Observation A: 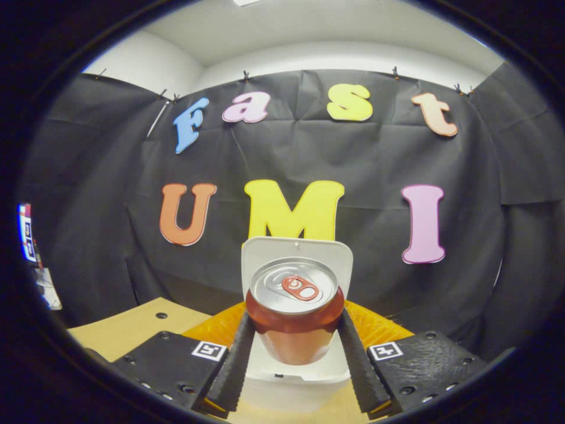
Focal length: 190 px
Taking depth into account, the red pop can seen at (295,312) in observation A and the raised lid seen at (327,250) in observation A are 21 centimeters apart.
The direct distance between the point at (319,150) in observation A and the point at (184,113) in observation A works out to 83 centimeters.
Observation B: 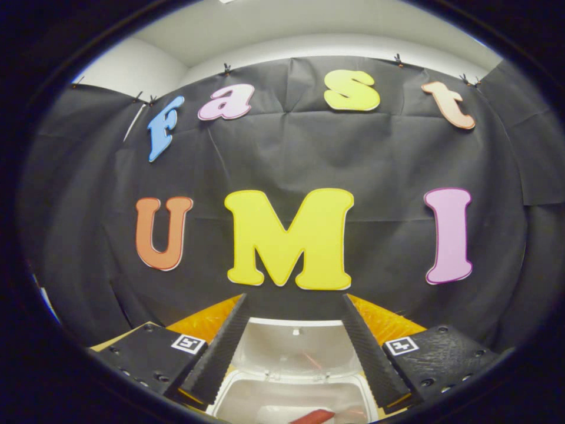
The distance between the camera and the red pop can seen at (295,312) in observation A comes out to 9 centimeters.
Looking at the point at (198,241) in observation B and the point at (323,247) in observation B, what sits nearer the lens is the point at (323,247) in observation B.
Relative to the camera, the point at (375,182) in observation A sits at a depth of 57 centimeters.
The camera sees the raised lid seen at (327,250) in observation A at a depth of 29 centimeters.
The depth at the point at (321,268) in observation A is 12 centimeters.
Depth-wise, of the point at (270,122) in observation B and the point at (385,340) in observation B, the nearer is the point at (385,340) in observation B.
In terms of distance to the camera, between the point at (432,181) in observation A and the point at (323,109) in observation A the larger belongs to the point at (323,109) in observation A.
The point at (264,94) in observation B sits 56 centimeters from the camera.
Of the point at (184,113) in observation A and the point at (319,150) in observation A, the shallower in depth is the point at (319,150) in observation A.
